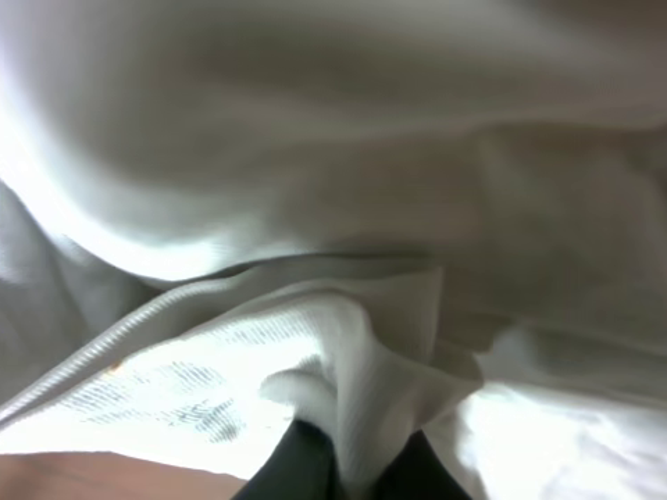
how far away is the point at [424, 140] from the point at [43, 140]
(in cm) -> roughly 7.4 centimeters
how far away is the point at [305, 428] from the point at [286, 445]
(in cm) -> roughly 0.5 centimeters
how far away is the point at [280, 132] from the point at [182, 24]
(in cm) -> roughly 2.4 centimeters
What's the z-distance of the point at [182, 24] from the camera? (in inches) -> roughly 3.0 inches
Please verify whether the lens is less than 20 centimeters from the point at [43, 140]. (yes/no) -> yes
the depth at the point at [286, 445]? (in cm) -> roughly 6.6 centimeters
